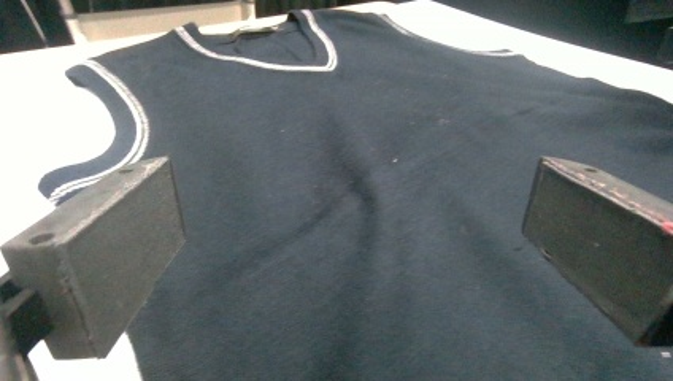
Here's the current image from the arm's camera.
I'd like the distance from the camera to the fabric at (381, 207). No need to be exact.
about 8 inches
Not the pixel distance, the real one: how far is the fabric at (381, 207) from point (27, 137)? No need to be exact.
about 10 inches
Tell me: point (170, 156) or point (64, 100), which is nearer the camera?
point (170, 156)
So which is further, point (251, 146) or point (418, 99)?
point (418, 99)
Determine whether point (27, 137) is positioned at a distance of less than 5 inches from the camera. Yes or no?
no
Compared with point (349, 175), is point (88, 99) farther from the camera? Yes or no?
yes
